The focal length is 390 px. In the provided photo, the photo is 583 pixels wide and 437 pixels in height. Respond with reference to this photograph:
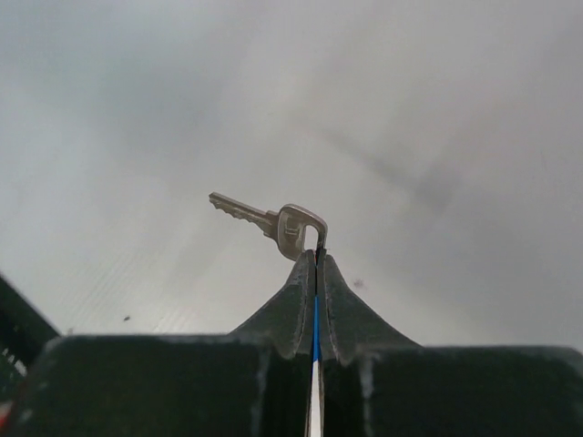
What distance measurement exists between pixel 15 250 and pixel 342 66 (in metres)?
0.303

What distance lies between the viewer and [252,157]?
304mm

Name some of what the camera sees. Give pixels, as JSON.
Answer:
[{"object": "silver key", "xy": [271, 219]}]

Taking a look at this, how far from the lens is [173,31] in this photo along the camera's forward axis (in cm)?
34.4

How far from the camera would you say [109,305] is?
0.306 m

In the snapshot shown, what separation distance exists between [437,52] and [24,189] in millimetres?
354

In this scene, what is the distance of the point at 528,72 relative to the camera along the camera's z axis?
27.0 centimetres

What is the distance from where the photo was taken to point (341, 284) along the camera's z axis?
111 millimetres

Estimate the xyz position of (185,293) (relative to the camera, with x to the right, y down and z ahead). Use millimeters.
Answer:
(-77, 55, 295)

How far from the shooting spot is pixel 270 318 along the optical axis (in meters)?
0.087

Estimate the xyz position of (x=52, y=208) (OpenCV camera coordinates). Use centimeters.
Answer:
(-19.5, -0.8, 33.5)

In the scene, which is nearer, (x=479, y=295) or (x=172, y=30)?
(x=479, y=295)

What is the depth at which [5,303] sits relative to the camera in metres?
0.330

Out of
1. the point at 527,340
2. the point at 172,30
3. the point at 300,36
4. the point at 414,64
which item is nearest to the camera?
the point at 527,340

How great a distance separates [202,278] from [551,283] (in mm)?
239

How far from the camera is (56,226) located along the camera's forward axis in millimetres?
331

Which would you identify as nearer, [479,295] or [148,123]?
[479,295]

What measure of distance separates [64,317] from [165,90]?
7.73 inches
